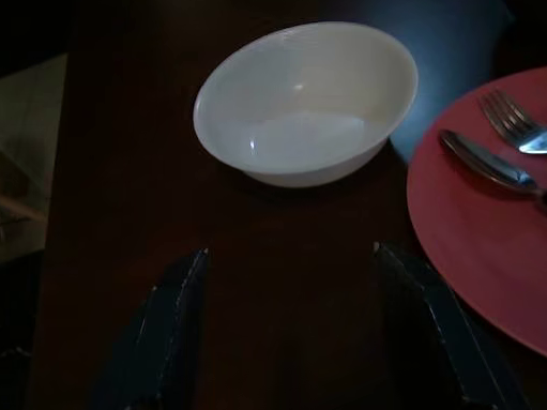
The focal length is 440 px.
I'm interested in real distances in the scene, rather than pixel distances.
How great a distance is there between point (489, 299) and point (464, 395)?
0.18 meters

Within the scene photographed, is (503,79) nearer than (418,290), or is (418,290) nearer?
(418,290)

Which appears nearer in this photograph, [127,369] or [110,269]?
[127,369]

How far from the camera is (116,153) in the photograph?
1.237ft

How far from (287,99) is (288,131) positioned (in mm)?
33

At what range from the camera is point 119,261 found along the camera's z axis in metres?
0.30

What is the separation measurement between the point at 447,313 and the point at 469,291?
161mm

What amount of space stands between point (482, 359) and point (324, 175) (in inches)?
8.63

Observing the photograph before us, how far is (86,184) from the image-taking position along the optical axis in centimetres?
36.1

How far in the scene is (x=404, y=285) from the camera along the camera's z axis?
89mm

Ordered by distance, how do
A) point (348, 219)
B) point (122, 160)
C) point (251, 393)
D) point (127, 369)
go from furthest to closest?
point (122, 160), point (348, 219), point (251, 393), point (127, 369)

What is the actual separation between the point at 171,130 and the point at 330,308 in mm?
217

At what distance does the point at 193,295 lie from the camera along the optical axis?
89 mm

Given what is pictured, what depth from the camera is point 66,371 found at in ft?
0.86

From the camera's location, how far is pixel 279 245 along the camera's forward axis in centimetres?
27.9

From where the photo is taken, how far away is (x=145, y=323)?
0.244 ft

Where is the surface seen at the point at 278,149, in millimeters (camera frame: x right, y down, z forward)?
(4, -42, 333)

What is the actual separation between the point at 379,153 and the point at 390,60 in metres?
0.07

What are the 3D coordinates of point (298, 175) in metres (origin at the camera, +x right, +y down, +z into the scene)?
(0.016, -0.019, 0.284)

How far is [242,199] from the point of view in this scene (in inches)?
12.17

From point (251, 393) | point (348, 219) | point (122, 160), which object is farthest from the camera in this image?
point (122, 160)

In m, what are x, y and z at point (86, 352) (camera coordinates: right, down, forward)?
(-0.119, 0.094, 0.267)

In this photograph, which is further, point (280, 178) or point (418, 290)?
point (280, 178)
